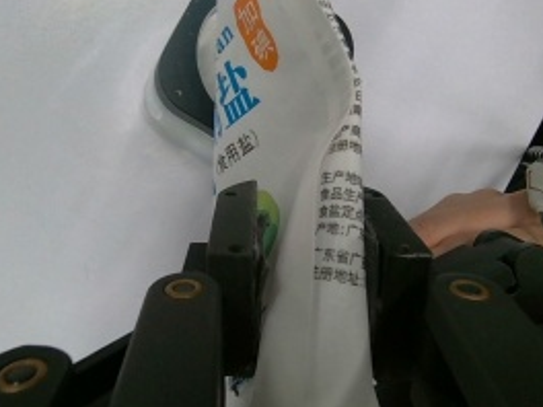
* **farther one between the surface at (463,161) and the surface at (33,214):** The surface at (463,161).
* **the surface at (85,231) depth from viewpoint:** 23.8 cm.
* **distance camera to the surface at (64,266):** 23.4 cm.
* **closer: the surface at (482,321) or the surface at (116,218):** The surface at (482,321).
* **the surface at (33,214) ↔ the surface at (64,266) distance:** 3.2 cm.
